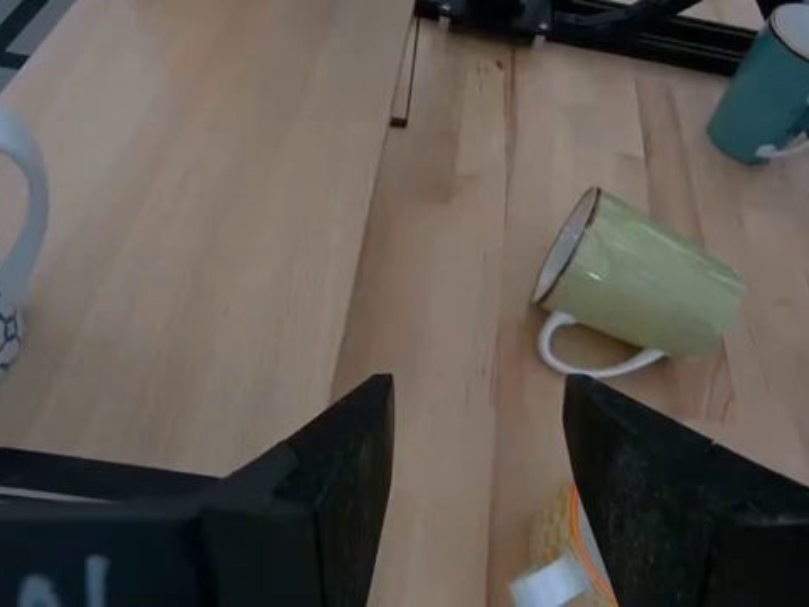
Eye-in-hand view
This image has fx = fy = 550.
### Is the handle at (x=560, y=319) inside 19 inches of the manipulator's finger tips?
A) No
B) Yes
B)

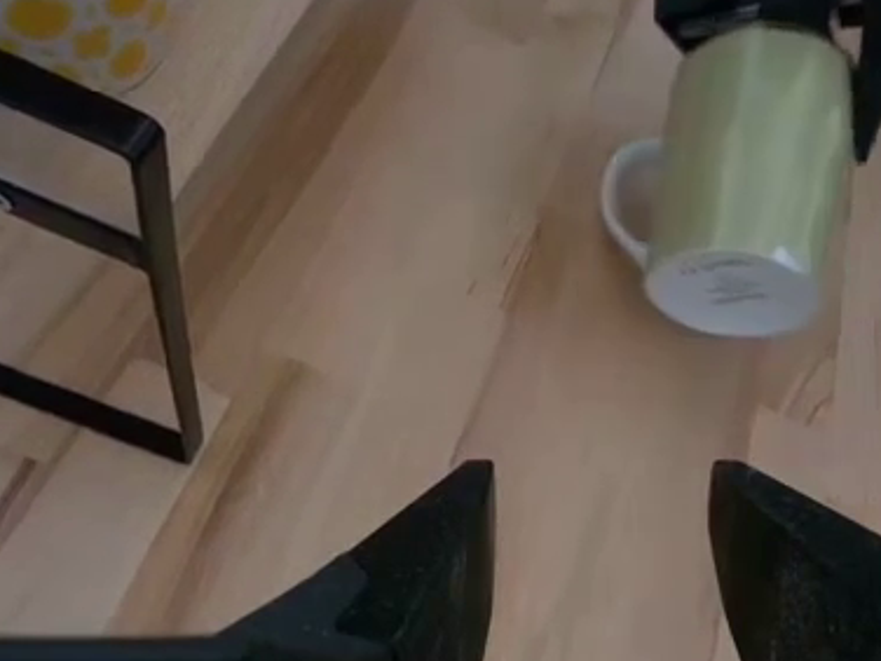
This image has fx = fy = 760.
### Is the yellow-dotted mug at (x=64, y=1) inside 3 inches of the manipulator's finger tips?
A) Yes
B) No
B)

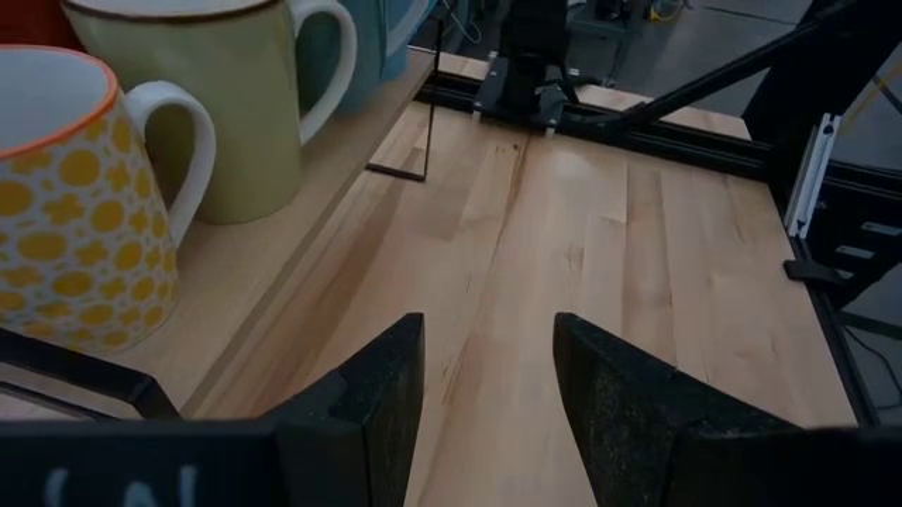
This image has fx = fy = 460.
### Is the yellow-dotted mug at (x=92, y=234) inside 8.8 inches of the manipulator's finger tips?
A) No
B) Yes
B)

